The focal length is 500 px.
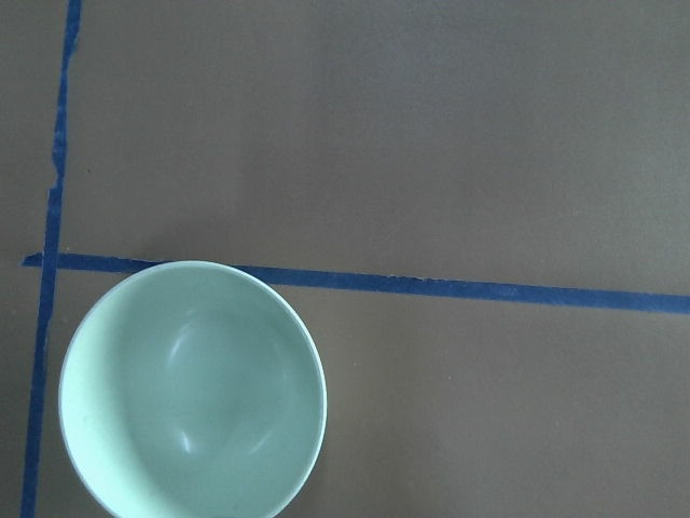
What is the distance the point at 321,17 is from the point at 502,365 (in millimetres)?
232

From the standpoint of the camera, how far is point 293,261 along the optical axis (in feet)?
0.980

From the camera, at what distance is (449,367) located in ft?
0.943

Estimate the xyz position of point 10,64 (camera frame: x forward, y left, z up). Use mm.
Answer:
(321, 217, 125)

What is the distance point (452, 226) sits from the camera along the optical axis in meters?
0.290

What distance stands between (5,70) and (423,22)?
0.878 feet

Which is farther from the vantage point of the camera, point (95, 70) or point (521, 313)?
point (95, 70)

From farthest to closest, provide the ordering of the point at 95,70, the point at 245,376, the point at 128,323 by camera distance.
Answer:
the point at 95,70
the point at 245,376
the point at 128,323

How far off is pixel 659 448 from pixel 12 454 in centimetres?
38.6

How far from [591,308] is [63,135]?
0.336 metres

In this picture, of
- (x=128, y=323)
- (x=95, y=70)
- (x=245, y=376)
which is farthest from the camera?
(x=95, y=70)

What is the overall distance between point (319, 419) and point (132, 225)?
0.168 m

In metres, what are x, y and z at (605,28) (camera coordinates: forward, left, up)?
(0.285, -0.148, 0.131)

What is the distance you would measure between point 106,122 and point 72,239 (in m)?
0.076

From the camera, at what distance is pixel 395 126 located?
295mm

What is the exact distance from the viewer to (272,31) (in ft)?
0.997

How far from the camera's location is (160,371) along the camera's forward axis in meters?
0.294

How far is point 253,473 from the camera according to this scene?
10.74 inches

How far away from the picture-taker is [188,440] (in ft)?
0.958

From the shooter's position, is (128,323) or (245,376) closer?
(128,323)

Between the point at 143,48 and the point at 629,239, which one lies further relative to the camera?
the point at 143,48

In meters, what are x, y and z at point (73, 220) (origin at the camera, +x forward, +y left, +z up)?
(0.313, 0.171, 0.023)

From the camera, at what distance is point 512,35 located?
0.950ft
